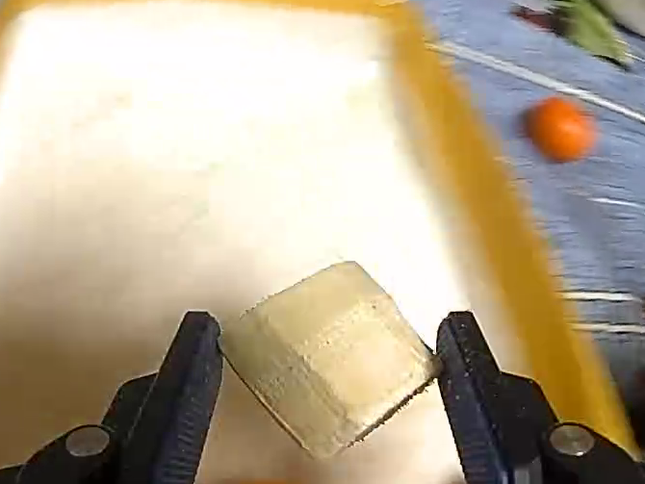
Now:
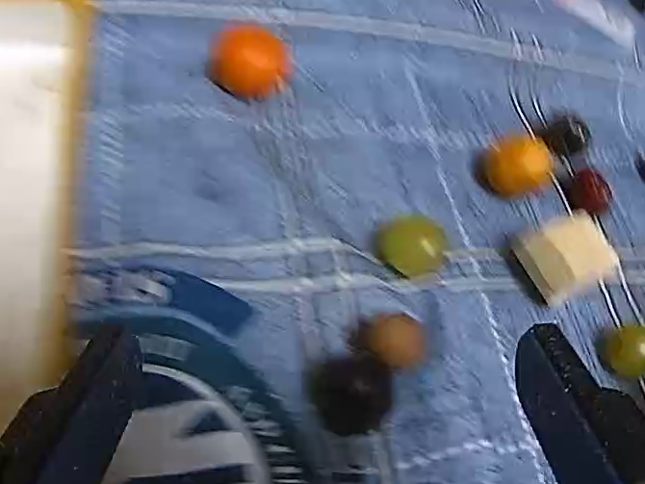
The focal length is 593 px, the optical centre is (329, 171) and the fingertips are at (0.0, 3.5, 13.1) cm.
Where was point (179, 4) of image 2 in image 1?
[485, 56]
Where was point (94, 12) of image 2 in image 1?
[428, 51]
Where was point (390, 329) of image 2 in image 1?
out of view
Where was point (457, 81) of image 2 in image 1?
out of view
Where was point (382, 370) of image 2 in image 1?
out of view
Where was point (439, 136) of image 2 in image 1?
out of view
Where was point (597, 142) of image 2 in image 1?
out of view
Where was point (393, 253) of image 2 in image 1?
out of view
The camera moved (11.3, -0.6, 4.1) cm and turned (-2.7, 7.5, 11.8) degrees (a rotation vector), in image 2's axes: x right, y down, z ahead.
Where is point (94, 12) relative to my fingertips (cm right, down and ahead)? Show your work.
Match in image 1: (428, 51)
Lens distortion: too large to triangulate
Estimated depth ≈ 27.0 cm
Right of the camera ≈ -11.6 cm
Down from the camera ≈ -7.9 cm
Offset = (right, down, depth) - fingertips = (-11.6, -7.9, 27.0) - (0.0, 3.5, 13.1) = (-11.6, -11.4, 13.9) cm
Would the fingertips close on that exact spot? no
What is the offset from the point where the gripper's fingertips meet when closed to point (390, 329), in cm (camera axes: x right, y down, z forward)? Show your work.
Match in image 1: out of view, so can't triangulate
Estimated depth ≈ 19.2 cm
Right of the camera ≈ 2.0 cm
Down from the camera ≈ 5.3 cm
Offset = (right, down, depth) - fingertips = (2.0, 5.3, 19.2) - (0.0, 3.5, 13.1) = (2.0, 1.8, 6.1) cm
Would the fingertips close on that exact spot? no
